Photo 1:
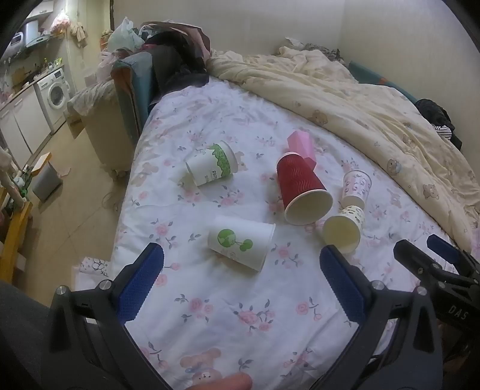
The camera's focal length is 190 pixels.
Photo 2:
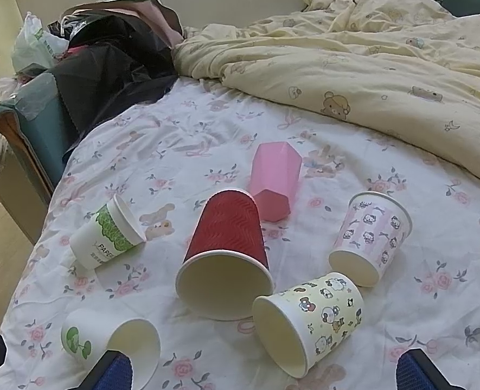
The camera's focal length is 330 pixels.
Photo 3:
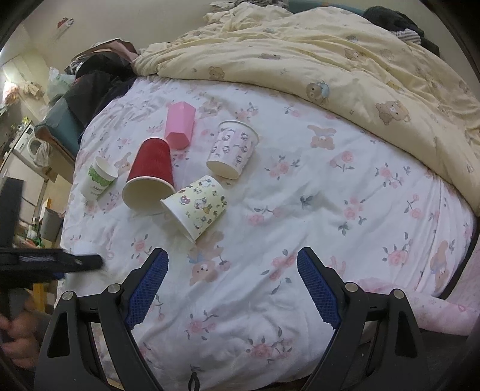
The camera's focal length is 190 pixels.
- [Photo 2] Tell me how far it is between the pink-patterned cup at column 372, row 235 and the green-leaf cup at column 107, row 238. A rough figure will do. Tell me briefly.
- Close to 12 inches.
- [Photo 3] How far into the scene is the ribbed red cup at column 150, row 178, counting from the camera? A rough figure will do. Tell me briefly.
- 9 inches, roughly.
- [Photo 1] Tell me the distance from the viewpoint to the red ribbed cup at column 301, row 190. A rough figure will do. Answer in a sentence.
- The depth is 11 inches.
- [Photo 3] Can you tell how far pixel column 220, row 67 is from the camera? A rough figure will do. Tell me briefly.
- Roughly 16 inches from the viewpoint.
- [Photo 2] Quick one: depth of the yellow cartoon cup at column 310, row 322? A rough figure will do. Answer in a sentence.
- I'd estimate 9 inches.
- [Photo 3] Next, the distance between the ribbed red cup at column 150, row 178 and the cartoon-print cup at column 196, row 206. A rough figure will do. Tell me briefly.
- Somewhere around 3 inches.
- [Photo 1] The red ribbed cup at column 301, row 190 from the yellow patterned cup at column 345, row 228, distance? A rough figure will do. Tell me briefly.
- Looks like 4 inches.
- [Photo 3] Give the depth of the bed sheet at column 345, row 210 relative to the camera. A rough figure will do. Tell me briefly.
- Estimated at 8 inches.
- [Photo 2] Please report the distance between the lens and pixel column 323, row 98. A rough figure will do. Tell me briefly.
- Close to 22 inches.
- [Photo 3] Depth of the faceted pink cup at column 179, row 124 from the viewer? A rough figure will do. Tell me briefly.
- 13 inches or so.
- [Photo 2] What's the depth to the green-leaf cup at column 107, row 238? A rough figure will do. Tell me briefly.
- Roughly 15 inches from the viewpoint.
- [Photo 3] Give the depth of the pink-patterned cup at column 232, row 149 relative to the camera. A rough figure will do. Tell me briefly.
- Maybe 10 inches.
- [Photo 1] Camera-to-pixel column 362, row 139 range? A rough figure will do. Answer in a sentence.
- Its depth is about 18 inches.
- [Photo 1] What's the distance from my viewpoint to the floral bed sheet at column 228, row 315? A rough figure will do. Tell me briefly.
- Depth: 8 inches.
